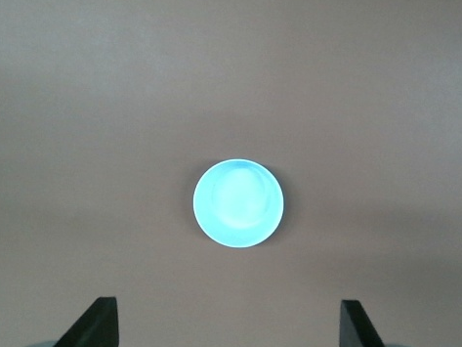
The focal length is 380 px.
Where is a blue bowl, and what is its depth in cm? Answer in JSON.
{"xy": [238, 202], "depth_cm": 54.1}
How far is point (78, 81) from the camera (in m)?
0.535
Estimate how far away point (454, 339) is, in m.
0.556
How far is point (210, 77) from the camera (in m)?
0.527
